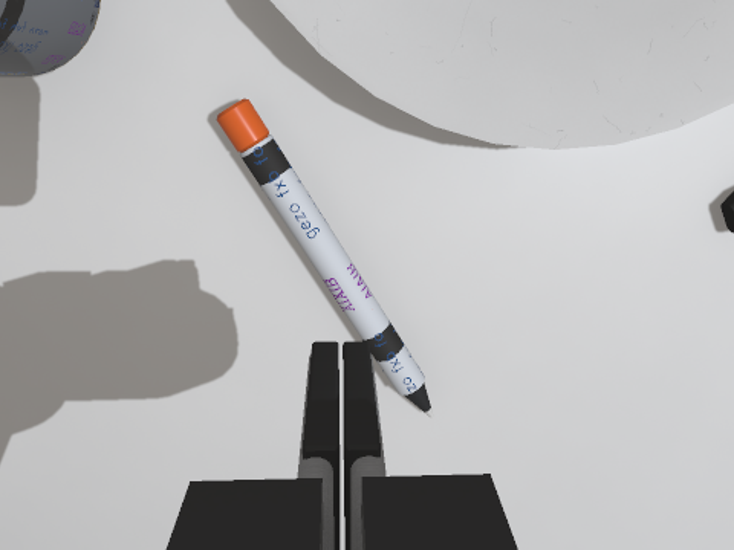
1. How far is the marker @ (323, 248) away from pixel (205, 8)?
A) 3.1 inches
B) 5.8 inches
A)
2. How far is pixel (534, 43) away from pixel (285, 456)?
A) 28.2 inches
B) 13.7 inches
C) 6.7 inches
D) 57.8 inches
C)
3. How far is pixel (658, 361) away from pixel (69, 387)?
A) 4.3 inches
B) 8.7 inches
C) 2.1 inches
B)
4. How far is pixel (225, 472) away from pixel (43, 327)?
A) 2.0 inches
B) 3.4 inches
B)
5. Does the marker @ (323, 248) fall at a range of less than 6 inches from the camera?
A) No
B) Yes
A)
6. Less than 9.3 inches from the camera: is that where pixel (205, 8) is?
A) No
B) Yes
B)
